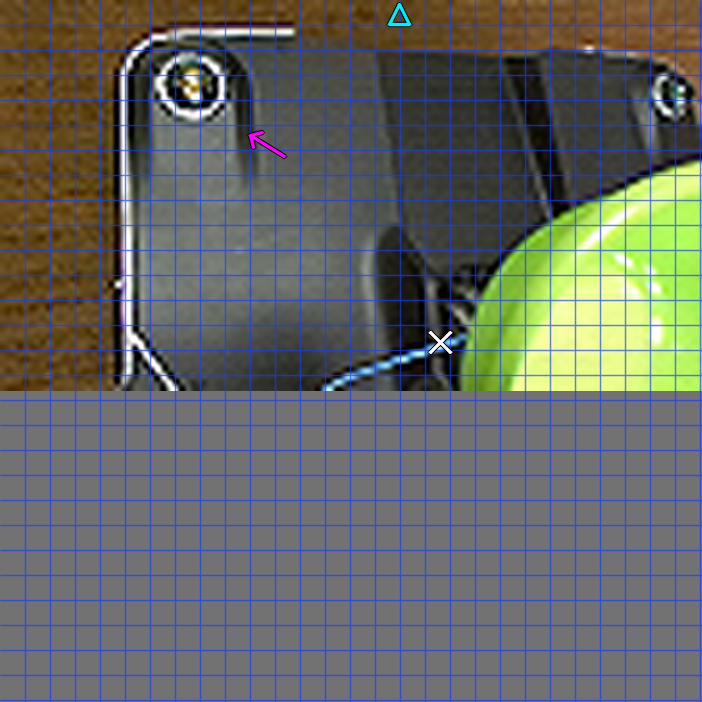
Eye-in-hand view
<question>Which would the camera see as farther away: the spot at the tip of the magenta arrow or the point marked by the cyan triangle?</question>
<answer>The point marked by the cyan triangle.</answer>
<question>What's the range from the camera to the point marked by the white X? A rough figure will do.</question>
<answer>Approximately 39 cm.</answer>
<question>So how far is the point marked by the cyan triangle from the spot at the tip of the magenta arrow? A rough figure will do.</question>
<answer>Approximately 34 cm.</answer>
